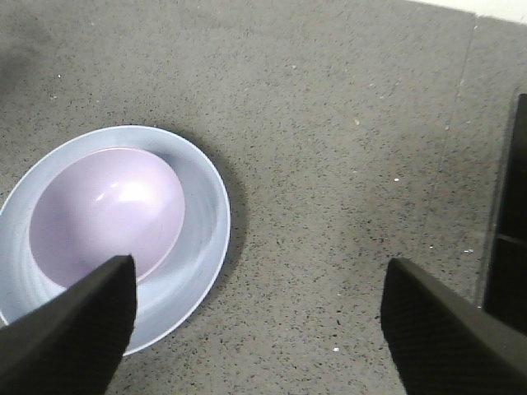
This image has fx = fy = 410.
If I wanted my jaws lined up with the plate at <176, 287>, how far would I slide sideways?
Answer:
7.9 centimetres to the left or so.
In gripper-forward terms, how far away is the plate at <176, 287> from the tips?
Answer:
Close to 21.6 centimetres.
